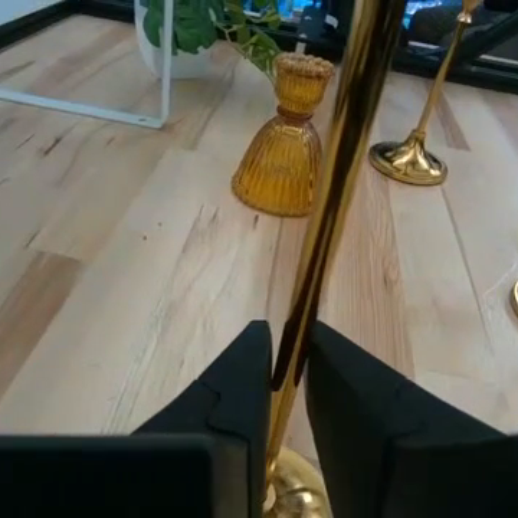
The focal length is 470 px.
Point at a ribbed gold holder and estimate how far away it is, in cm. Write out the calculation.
Location: (274, 180)
Endpoints: (268, 212), (299, 55)
Size in the image = √((299 - 268)² + (212 - 55)²) = 160 px
Real size ≈ 10.1 cm
Distance from the camera = focal length × real size / size in the image = 470 × 10.1 / 160 = 29.7 cm
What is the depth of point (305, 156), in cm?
31.9
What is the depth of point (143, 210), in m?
0.309
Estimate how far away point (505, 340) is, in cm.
25.8
